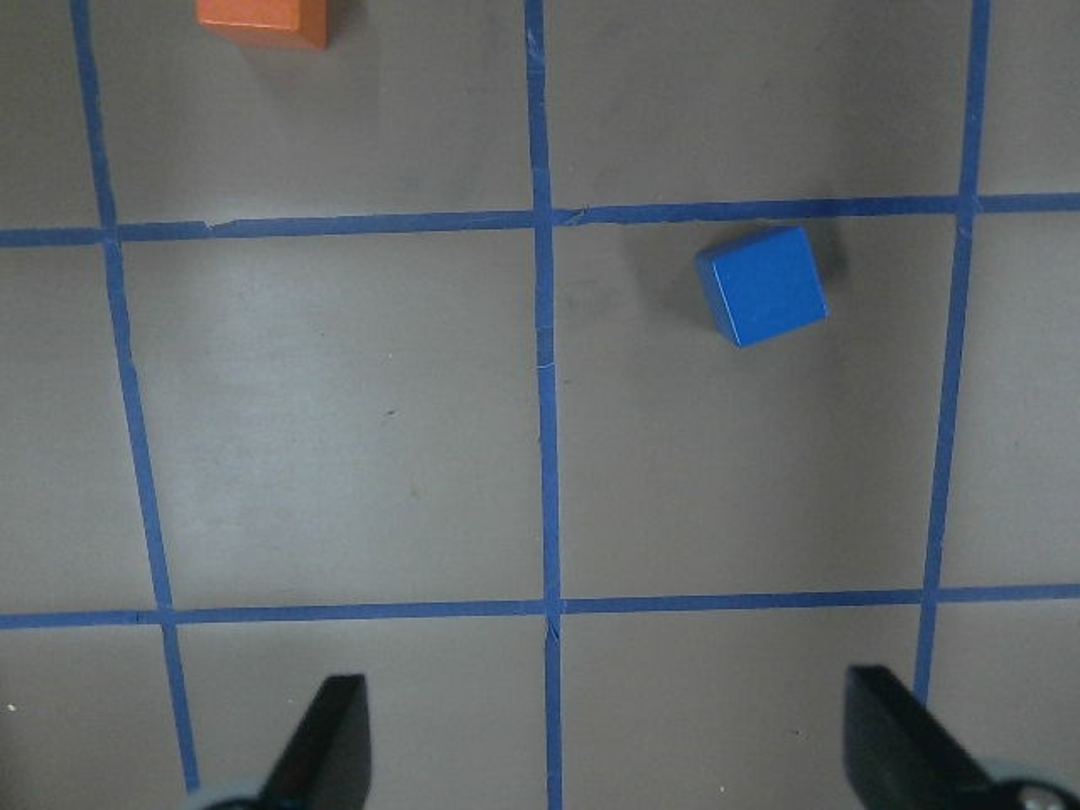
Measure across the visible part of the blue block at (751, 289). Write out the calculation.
Real size ≈ 5.7 cm
Edges: (708, 304), (816, 268)
Size in the image = sqrt((816 - 708)^2 + (304 - 268)^2) = 114 px
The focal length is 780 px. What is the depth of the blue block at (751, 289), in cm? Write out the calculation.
Distance = focal length * real size / size in the image = 780 * 5.7 / 114 = 39.0 cm
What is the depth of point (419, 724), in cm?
51.9
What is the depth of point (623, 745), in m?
0.522
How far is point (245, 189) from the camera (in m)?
0.438
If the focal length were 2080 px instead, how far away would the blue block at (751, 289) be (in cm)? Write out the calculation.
Distance = focal length * real size / size in the image = 2080 * 5.7 / 114 = 104.0 cm
